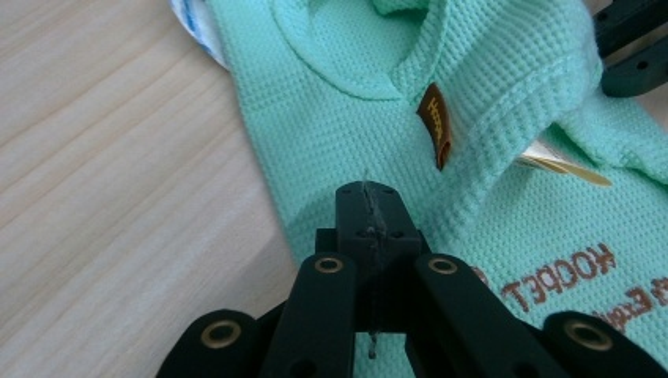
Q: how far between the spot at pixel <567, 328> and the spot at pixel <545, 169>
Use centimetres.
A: Around 9.0 centimetres.
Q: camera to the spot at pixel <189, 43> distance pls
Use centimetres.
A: Close to 14.1 centimetres.
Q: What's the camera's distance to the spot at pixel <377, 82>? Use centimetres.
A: The spot at pixel <377, 82> sits about 13.9 centimetres away.
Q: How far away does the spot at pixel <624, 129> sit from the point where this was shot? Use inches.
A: The depth is 5.6 inches.
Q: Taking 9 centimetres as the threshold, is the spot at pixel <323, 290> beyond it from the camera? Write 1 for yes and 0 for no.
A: 0
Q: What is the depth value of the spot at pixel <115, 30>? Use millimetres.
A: That's 140 millimetres.
